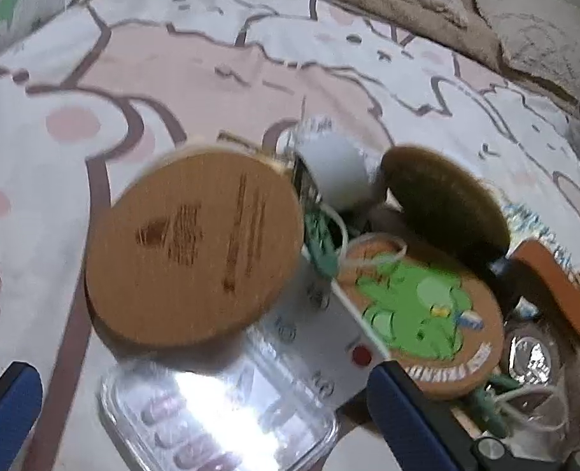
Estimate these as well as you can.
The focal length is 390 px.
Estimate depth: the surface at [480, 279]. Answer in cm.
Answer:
The distance between the lens and the surface at [480, 279] is 19.9 cm.
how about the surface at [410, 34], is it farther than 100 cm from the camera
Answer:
No
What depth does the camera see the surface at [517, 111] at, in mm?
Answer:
In camera coordinates, the surface at [517, 111] has a depth of 570 mm.
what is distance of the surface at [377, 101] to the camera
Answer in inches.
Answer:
Relative to the camera, the surface at [377, 101] sits at a depth of 16.0 in.
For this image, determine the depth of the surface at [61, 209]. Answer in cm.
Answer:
From where the picture was taken, the surface at [61, 209] is about 17.7 cm away.
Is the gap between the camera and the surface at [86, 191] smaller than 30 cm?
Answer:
Yes
